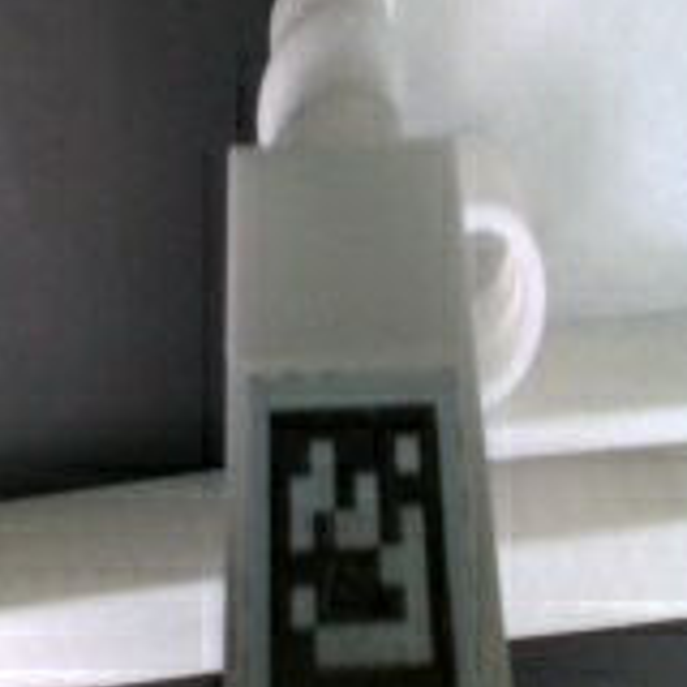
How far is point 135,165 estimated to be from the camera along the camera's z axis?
183mm

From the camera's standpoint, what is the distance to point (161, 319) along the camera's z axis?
19.7 centimetres

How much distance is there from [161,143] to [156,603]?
7.3 cm

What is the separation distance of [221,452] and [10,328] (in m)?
0.065

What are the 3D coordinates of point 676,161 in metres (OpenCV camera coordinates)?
(0.087, -0.027, 0.185)

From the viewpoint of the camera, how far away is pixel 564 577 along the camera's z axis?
19.2 cm

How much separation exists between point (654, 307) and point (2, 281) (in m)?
0.186

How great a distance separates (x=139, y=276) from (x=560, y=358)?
0.119 metres

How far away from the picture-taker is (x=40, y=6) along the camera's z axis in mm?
171

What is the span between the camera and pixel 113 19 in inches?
6.77

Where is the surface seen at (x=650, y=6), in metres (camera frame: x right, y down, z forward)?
(0.075, -0.046, 0.173)

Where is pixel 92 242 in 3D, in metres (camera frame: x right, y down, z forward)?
(-0.071, -0.016, 0.190)

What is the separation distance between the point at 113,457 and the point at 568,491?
5.41 inches

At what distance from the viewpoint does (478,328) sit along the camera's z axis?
0.608ft

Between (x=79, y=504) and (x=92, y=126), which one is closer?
(x=92, y=126)

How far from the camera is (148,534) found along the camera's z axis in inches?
7.93

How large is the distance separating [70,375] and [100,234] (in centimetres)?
3.0

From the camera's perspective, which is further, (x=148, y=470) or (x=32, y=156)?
(x=148, y=470)

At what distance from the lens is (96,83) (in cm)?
17.7

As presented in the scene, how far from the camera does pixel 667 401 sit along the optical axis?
178mm

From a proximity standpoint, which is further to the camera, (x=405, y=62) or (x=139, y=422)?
(x=139, y=422)
